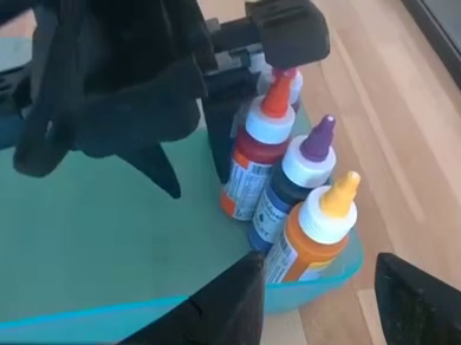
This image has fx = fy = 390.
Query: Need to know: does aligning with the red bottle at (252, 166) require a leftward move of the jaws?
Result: Yes.
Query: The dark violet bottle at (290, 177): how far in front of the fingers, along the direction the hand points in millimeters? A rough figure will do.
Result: Still 113mm.
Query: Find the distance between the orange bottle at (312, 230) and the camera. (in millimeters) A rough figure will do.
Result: Looks like 195mm.
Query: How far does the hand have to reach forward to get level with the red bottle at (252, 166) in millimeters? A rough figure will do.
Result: Looks like 136mm.
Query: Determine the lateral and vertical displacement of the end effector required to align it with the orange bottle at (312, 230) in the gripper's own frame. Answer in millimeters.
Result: Move 4mm to the right and 22mm down.
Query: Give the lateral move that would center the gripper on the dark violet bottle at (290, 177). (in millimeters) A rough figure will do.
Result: 7mm to the left, roughly.
